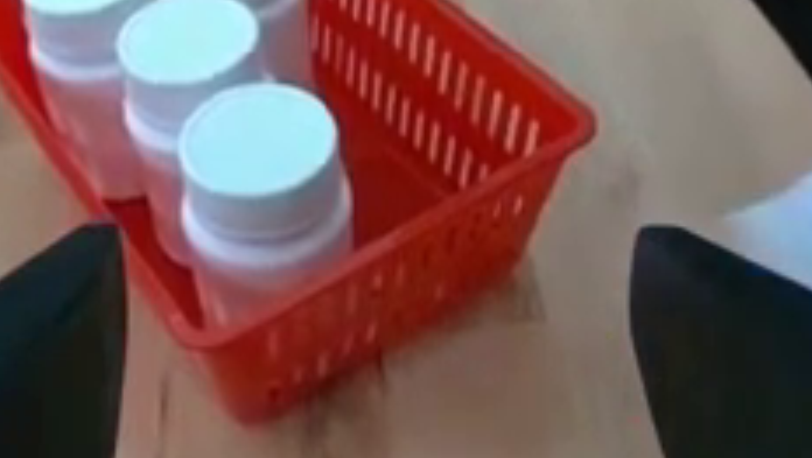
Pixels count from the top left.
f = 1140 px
Question: To get the red basket at [460, 124] over to the cap at [257, 148], would it have to go right or left in the image?
Answer: left

Question: Is the width of the cap at [257, 148] shorter than 7 centimeters? True or false?
Answer: true

